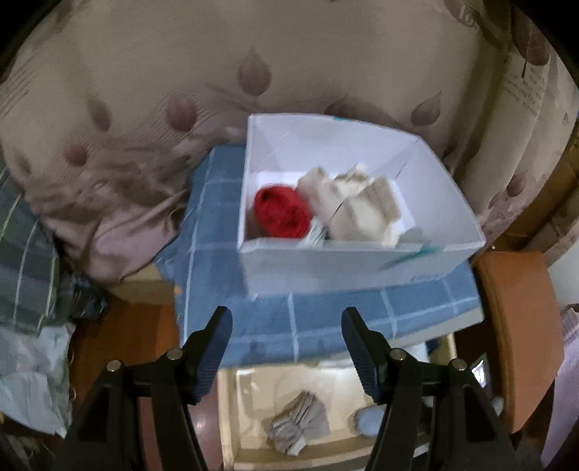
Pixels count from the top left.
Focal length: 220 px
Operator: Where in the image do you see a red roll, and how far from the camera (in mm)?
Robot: (282,212), 217 millimetres
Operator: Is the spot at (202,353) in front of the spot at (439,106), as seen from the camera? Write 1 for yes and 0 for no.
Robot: 1
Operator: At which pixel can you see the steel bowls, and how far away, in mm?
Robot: I'd need a view that shows the steel bowls, and this one doesn't.
